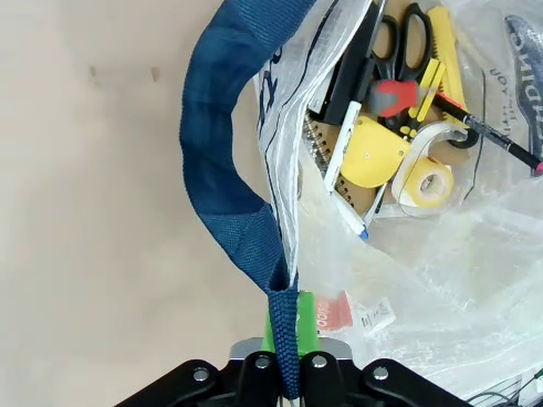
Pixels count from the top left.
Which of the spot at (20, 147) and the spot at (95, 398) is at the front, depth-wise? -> the spot at (20, 147)
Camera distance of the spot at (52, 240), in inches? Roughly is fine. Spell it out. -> fourteen inches
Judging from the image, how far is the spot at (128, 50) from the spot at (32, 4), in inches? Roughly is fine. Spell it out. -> four inches
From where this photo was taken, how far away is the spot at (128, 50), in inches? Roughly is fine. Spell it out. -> thirteen inches
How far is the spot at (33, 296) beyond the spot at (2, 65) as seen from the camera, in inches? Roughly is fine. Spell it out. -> two inches
